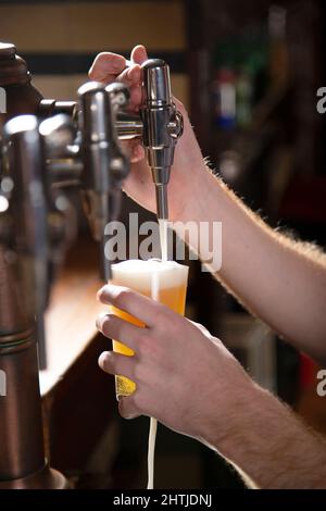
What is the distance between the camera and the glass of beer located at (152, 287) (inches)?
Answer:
Maybe 53.9 inches.
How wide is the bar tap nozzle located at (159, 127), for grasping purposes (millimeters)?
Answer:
Maybe 40 millimeters.
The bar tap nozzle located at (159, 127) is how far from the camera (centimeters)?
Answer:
It's 131.0 centimeters away.
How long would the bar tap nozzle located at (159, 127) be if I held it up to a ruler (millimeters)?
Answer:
About 164 millimeters, I think.
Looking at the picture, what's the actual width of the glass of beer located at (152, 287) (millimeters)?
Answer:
About 85 millimeters, judging by the image.
